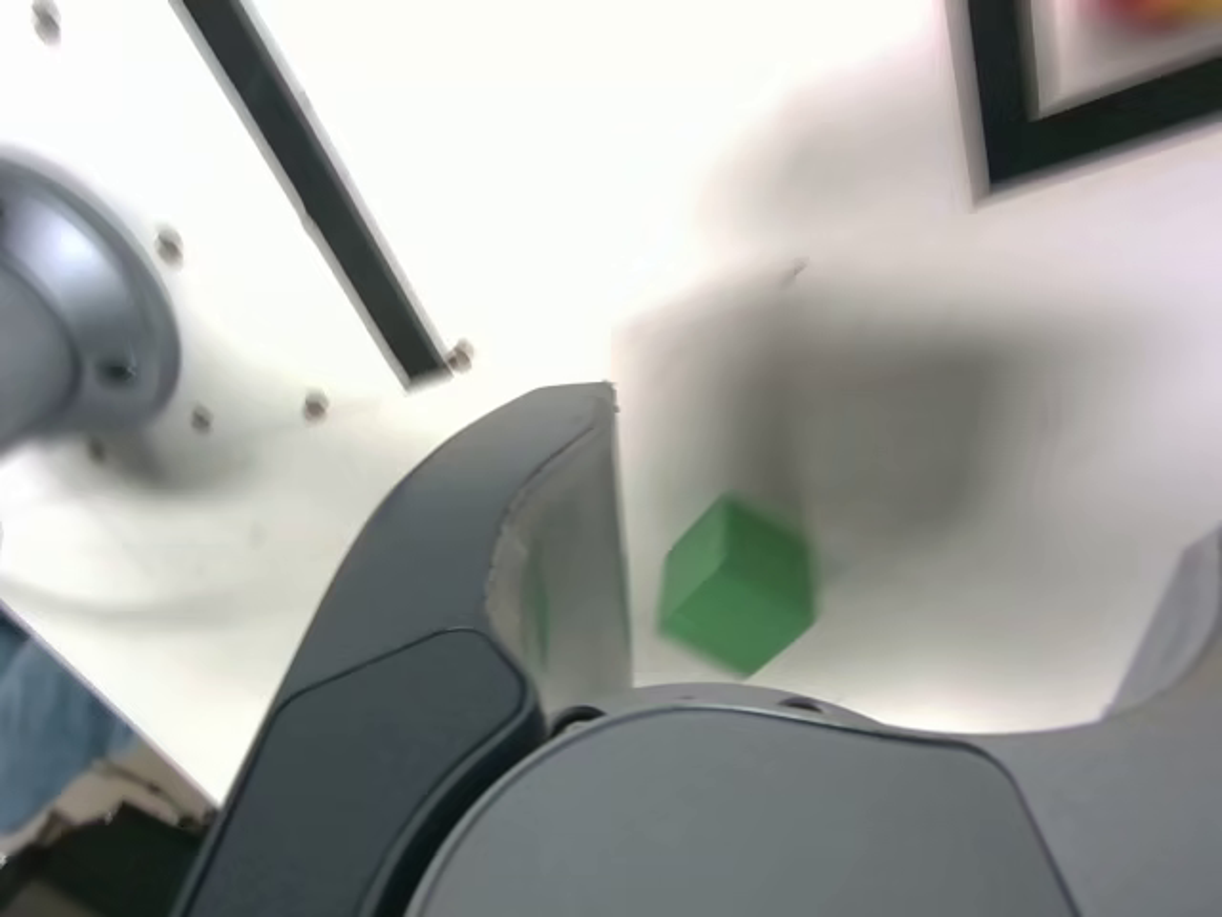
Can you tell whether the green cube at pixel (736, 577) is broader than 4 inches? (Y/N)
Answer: N
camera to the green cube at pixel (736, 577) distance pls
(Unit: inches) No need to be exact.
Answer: 9
